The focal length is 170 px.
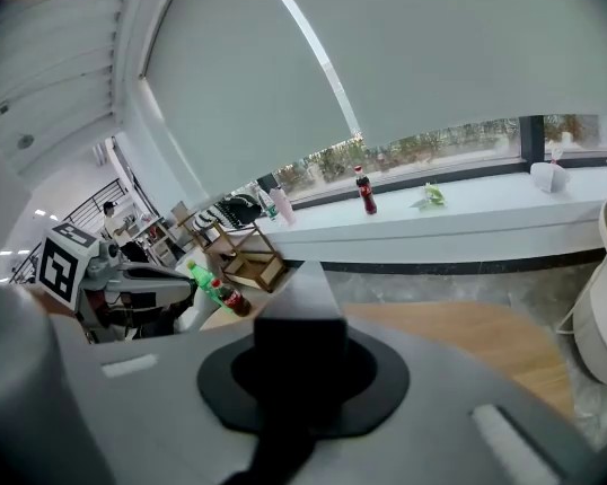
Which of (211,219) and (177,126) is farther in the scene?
(177,126)

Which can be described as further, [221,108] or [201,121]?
[201,121]

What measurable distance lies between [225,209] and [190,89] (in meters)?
1.064

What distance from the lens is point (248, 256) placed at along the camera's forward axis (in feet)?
5.844

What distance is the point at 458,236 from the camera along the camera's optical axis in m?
0.566

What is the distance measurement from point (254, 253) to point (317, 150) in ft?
3.804

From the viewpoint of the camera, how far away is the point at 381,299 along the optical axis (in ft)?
2.784

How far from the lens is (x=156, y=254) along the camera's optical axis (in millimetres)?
2744

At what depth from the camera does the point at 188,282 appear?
0.214 metres

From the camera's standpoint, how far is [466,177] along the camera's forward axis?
602mm

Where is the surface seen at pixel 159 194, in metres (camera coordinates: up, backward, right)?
(0.725, -2.240, -2.320)

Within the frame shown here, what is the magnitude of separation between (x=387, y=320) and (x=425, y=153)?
0.905m

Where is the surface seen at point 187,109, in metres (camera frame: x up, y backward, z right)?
(1.114, -1.072, -1.018)

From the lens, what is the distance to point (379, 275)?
968 millimetres

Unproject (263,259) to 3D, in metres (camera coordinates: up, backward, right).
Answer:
(-0.170, -1.628, -0.385)

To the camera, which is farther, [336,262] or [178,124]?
[178,124]

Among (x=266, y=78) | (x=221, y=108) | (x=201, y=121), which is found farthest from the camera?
(x=201, y=121)

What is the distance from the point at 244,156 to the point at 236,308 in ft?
3.492

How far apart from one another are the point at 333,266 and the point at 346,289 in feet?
0.647

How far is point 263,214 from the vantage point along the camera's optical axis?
66.13 inches

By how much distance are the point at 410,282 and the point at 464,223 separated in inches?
16.85

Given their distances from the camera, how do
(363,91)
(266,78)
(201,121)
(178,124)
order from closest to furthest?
1. (363,91)
2. (266,78)
3. (201,121)
4. (178,124)

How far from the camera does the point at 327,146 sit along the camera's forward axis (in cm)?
80.1
